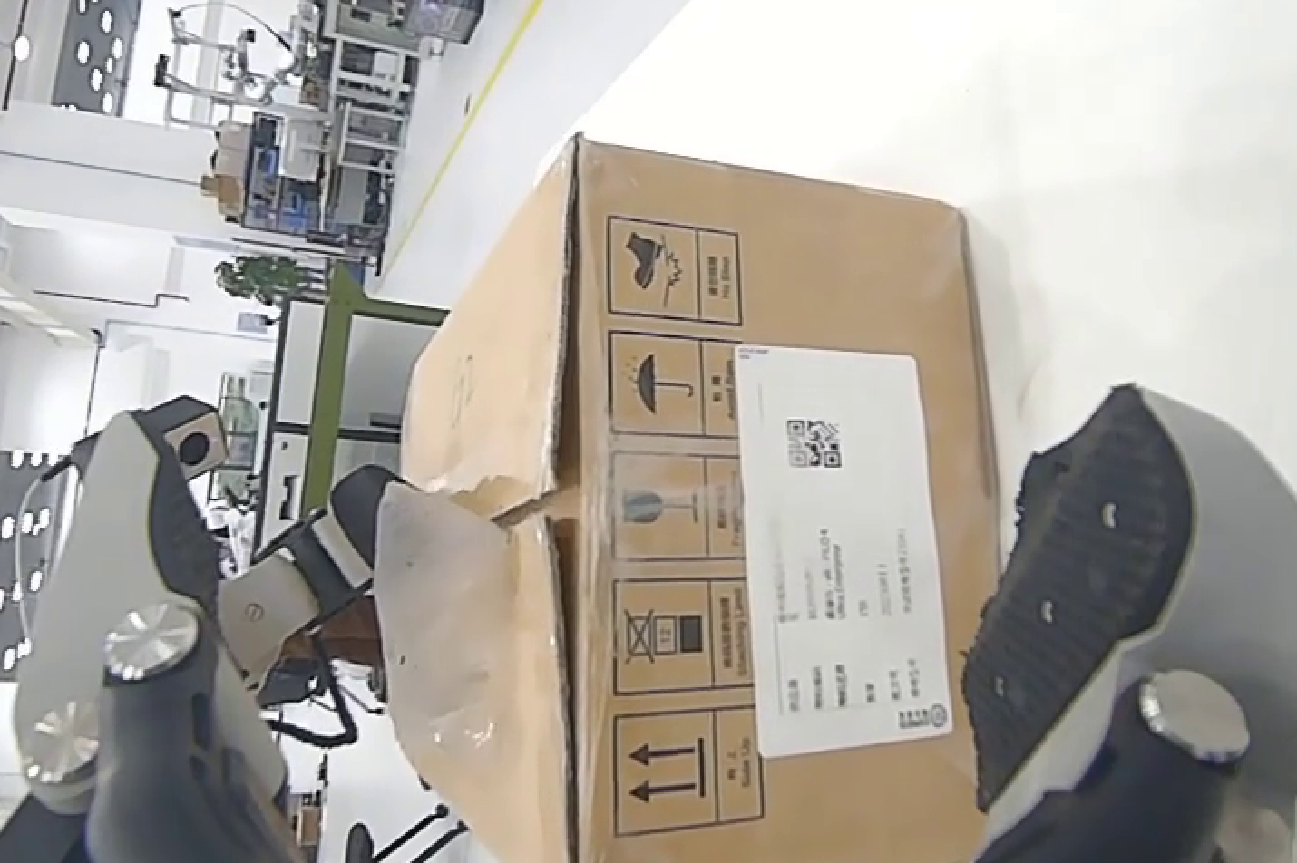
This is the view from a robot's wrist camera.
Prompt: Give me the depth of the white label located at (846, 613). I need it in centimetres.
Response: 28.3cm

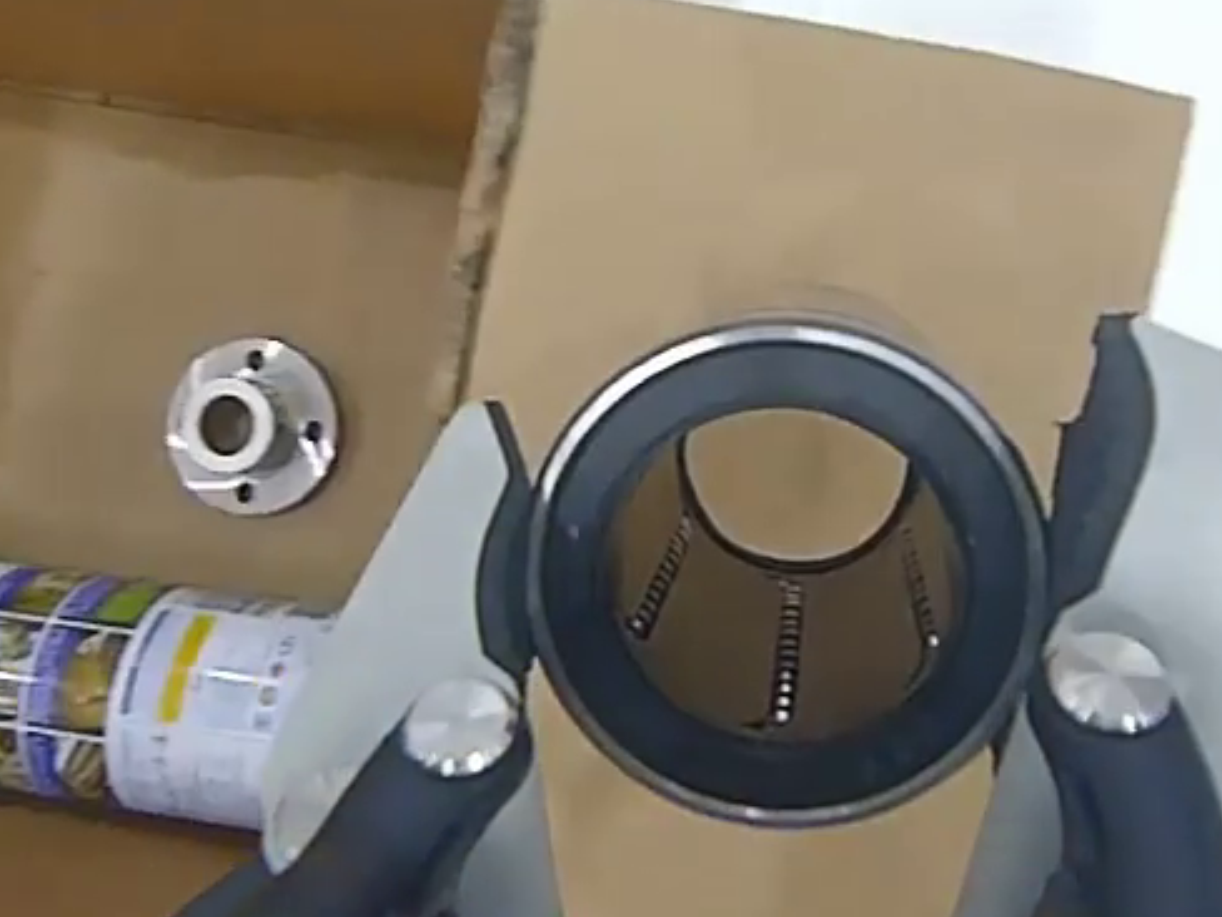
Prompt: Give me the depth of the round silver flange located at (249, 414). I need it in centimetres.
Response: 37.6cm

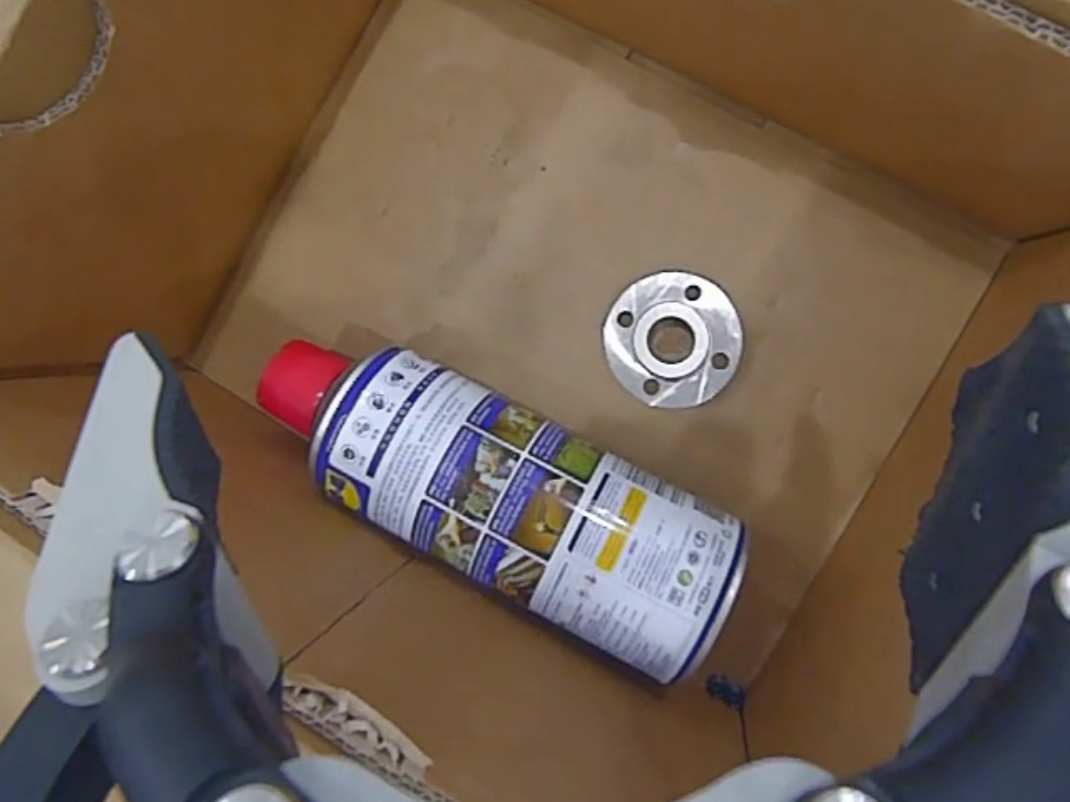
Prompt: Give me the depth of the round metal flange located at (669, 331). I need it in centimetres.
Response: 33.1cm

